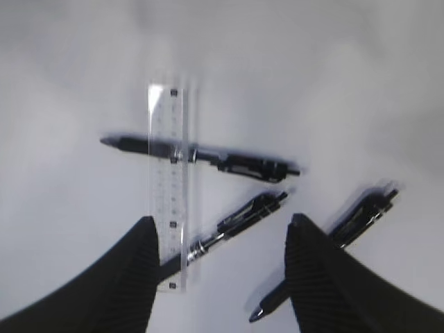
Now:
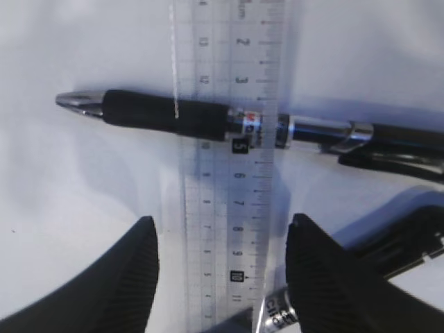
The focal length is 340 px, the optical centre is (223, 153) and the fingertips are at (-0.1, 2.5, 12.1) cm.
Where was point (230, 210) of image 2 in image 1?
[169, 189]
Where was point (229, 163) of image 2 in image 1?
[169, 167]
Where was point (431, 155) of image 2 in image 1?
[254, 166]
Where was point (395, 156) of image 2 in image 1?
[240, 167]
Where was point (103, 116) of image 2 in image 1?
[118, 147]
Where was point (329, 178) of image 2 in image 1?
[216, 177]
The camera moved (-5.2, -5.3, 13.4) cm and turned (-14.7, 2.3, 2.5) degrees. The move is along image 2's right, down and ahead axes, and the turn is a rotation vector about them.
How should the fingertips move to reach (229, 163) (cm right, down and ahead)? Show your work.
Same point in image 1: (169, 167)
Lens distortion: small
Without the rotation = (169, 167) rotated by (14.7, -2.3, -2.5) degrees = (152, 81)
Parallax in y = 81 − 163 = -82 px
Pixels from centre = 81 − 153 = -72 px
Depth = (focal length × move down − pixels from centre × move ahead) ÷ parallax = (340 × (-5.3) − (-72) × 13.4) ÷ (-82) = (-1802 − (-964.8)) ÷ (-82) = -837.2 ÷ (-82) = 10.2 cm
Right of the camera = (x − centre x) × depth ÷ focal length = (229 − 223) × 10.2 ÷ 340 = 0.2 cm
Down from the camera = (y − centre y) × depth ÷ focal length = (163 − 153) × 10.2 ÷ 340 = 0.3 cm
Offset = (right, down, depth) − fingertips = (0.2, 0.3, 10.2) − (-0.1, 2.5, 12.1) = (0.3, -2.2, -1.9) cm
Would closing now pinch that exact spot? no
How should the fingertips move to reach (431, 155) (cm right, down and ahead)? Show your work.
Same point in image 1: (254, 166)
Lens distortion: small
Without the rotation = (254, 166) rotated by (14.7, -2.3, -2.5) degrees = (239, 77)
Parallax in x = 239 − 431 = -192 px
Pixels from centre = 239 − 223 = 16 px
Depth = (focal length × move right − pixels from centre × move ahead) ÷ parallax = (340 × (-5.2) − 16 × 13.4) ÷ (-192) = (-1768 − 214.4) ÷ (-192) = -1982.4 ÷ (-192) = 10.3 cm
Right of the camera = (x − centre x) × depth ÷ focal length = (431 − 223) × 10.3 ÷ 340 = 6.3 cm
Down from the camera = (y − centre y) × depth ÷ focal length = (155 − 153) × 10.3 ÷ 340 = 0.1 cm
Offset = (right, down, depth) − fingertips = (6.3, 0.1, 10.3) − (-0.1, 2.5, 12.1) = (6.4, -2.4, -1.8) cm
Would closing now pinch that exact spot? no
